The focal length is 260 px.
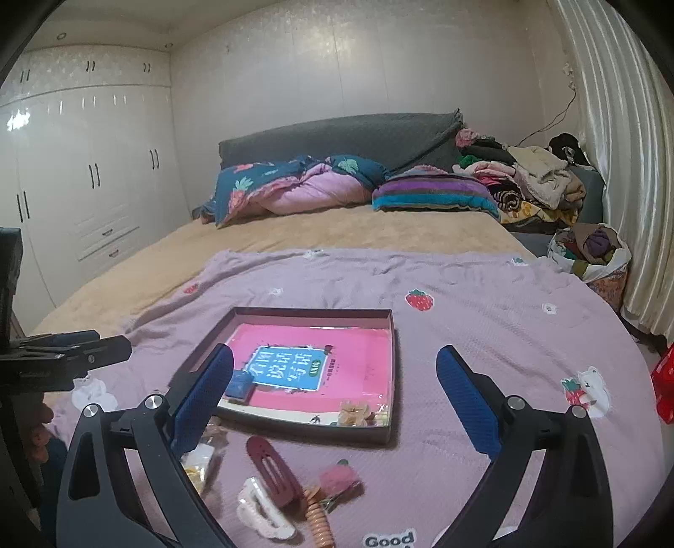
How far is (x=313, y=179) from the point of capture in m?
1.36

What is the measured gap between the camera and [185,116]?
213.8 cm

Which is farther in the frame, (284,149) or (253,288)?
(284,149)

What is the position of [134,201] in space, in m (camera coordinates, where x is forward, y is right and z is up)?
(1.885, -1.961, 0.741)

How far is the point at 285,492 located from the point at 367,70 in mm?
2527

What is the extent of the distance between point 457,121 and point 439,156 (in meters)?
0.36

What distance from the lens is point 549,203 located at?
1138 millimetres

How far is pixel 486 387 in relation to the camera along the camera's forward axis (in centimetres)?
7.5

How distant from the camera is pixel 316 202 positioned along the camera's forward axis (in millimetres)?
1335

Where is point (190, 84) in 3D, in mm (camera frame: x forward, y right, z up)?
(1963, -1626, 2173)

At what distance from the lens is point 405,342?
1.280 ft

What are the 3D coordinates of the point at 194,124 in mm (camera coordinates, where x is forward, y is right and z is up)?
(2170, -1541, 1675)

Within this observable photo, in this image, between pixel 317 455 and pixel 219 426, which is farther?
pixel 219 426

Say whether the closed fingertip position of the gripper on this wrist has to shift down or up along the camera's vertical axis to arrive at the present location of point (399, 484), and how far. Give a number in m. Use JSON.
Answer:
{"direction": "down", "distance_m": 0.174}

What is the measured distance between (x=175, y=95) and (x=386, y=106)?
2.44 meters

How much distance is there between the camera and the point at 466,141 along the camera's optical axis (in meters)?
1.57

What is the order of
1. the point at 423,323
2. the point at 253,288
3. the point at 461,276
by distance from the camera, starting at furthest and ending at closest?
the point at 253,288, the point at 461,276, the point at 423,323

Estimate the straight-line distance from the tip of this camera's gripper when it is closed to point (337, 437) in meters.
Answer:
0.18

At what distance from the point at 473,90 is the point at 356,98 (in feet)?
3.41

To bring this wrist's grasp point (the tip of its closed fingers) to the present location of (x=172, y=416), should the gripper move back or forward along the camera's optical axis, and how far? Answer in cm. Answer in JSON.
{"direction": "back", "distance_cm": 6.8}

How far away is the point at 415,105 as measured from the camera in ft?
5.74

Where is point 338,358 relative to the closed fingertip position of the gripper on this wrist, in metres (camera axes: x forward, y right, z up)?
(0.255, 0.005, -0.088)

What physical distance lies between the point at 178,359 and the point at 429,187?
1.17m

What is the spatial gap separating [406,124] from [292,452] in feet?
7.13

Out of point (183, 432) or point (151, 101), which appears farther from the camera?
point (151, 101)

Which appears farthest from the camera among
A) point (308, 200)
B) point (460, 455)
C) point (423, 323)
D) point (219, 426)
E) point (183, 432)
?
point (308, 200)

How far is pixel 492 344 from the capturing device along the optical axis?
0.34 m
